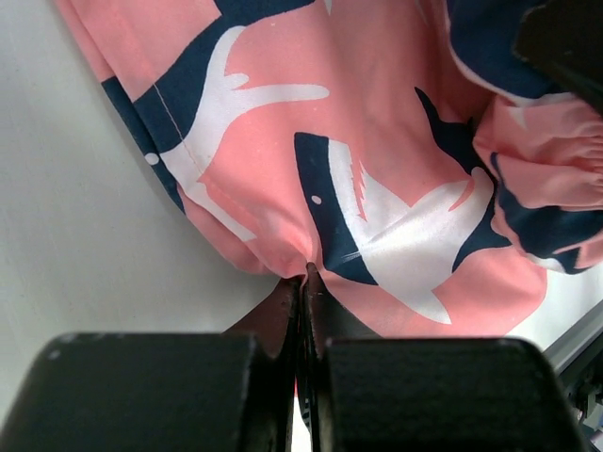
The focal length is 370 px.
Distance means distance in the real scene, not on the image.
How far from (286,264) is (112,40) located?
0.09 m

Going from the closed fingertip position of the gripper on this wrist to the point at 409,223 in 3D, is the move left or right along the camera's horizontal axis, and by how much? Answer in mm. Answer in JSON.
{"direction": "right", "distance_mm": 51}

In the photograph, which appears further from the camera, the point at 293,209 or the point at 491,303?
the point at 491,303

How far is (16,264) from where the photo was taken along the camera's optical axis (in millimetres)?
102

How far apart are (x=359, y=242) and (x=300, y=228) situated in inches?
1.30

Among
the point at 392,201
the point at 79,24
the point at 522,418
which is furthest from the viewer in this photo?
the point at 392,201

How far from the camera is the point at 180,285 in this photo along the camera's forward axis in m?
0.13

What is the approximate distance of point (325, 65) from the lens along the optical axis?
13.7 centimetres

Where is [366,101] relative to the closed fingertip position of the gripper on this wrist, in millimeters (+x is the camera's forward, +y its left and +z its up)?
(4, -27, 71)

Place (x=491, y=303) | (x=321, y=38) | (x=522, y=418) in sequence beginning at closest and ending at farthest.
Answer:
(x=522, y=418) < (x=321, y=38) < (x=491, y=303)

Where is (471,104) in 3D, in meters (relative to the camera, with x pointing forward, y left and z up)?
(0.172, -0.078, 0.059)

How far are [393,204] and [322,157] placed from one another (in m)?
0.04

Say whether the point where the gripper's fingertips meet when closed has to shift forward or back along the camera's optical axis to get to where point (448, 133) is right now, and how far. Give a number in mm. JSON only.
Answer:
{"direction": "forward", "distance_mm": 28}

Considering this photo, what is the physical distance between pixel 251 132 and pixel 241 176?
0.02m

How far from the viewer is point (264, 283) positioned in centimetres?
15.0

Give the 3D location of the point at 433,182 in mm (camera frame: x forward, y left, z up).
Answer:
(175, -62, 22)

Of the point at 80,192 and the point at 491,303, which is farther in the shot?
the point at 491,303

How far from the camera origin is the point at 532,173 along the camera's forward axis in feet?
0.48

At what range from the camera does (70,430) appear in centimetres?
3.0

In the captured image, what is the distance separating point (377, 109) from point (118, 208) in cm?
10.8

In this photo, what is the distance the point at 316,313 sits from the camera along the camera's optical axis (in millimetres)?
95

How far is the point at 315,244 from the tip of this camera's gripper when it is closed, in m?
0.01

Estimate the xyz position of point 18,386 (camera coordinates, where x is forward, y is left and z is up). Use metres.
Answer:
(0.106, 0.084, -0.046)

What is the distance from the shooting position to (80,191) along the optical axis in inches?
4.25

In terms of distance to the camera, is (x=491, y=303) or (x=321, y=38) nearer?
(x=321, y=38)

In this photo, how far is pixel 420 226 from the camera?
0.18 metres
